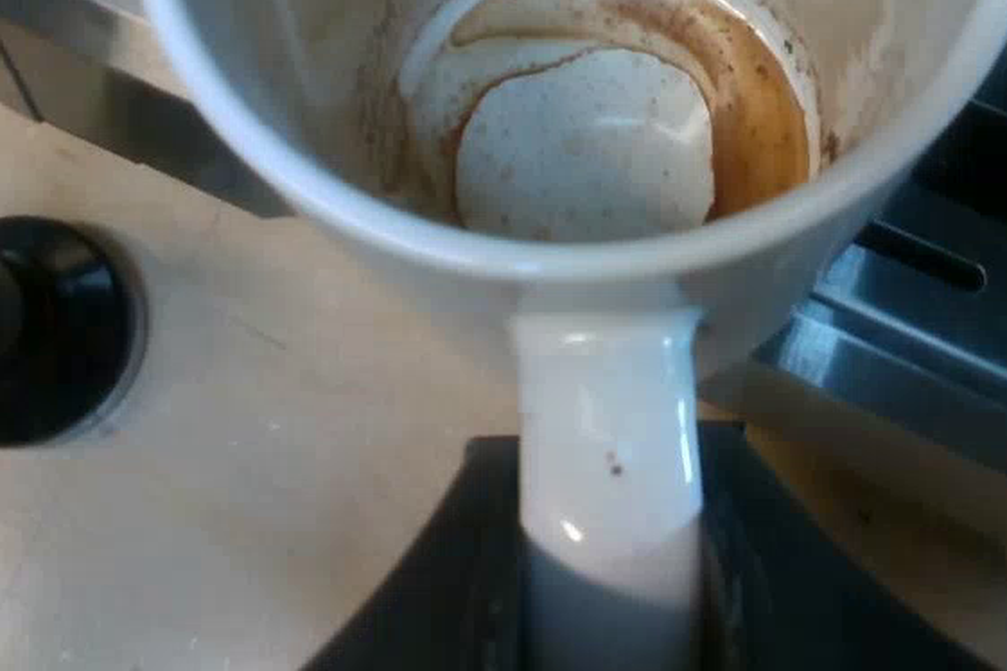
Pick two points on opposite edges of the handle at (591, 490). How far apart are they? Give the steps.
True size ≈ 1.5 cm
Edge pixels: (521, 492), (700, 489)
Size in pixels = √((700 - 521)² + (492 - 489)²) = 179 px
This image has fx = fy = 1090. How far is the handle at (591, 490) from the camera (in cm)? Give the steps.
Depth = focal length × true size / size in pixels = 1090 × 1.5 / 179 = 9.1 cm
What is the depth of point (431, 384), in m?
0.246
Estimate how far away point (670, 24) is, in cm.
16.6
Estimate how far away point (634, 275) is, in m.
0.088
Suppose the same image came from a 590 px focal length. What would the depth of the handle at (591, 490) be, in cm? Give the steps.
Depth = focal length × true size / size in pixels = 590 × 1.5 / 179 = 4.9 cm
